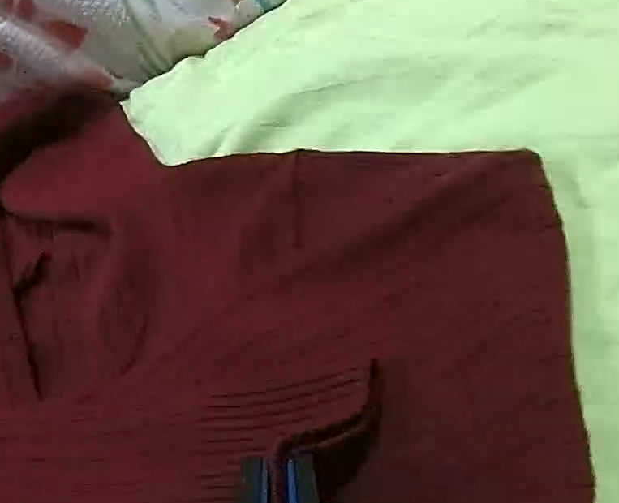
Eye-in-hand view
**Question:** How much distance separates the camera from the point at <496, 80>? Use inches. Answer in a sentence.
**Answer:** The camera is separated from the point at <496, 80> by 8.4 inches.

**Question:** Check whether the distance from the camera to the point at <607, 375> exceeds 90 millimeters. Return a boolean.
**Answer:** true

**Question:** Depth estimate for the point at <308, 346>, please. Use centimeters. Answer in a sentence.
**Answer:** The distance from the camera to the point at <308, 346> is 16.0 centimeters.

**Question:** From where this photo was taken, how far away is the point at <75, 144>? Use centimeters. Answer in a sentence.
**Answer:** Measured from the camera, the point at <75, 144> is 35.1 centimeters away.

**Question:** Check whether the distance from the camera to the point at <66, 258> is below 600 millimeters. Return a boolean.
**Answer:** true

